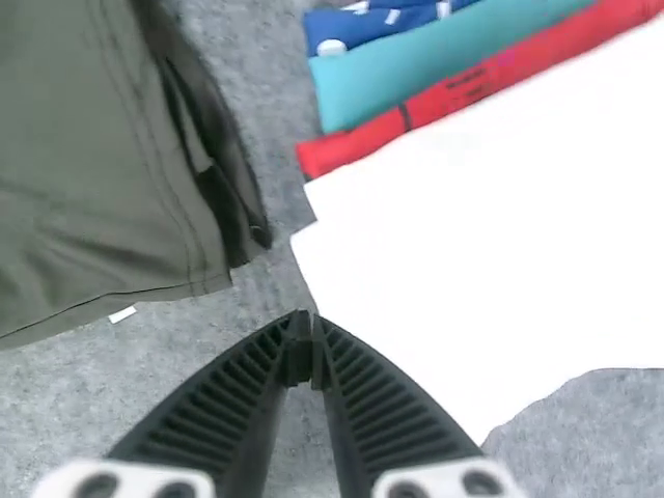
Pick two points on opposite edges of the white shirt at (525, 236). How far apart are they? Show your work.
Physical span ≈ 12.5 cm
Endpoints: (466, 109), (588, 371)
Apparent span = √((588 − 466)² + (371 − 109)²) = 289 px
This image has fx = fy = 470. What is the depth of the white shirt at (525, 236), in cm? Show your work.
Distance = focal length × physical span ÷ apparent span = 470 × 12.5 ÷ 289 = 20.3 cm
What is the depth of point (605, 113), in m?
0.179
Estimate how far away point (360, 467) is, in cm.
8.1
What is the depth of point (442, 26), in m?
0.196
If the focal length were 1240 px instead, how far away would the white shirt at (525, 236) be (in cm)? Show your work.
Distance = focal length × physical span ÷ apparent span = 1240 × 12.5 ÷ 289 = 53.6 cm
